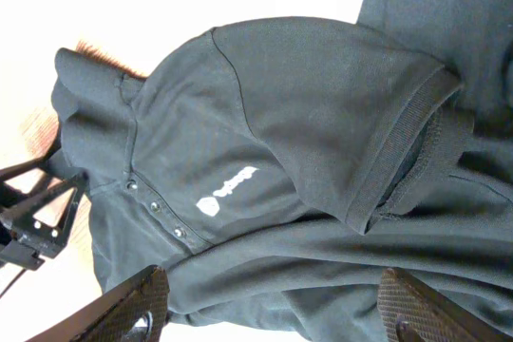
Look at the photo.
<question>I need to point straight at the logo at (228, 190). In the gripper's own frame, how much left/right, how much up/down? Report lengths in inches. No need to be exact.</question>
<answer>2 inches left, 3 inches down.</answer>
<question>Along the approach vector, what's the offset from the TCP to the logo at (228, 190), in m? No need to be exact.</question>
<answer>About 0.19 metres.</answer>
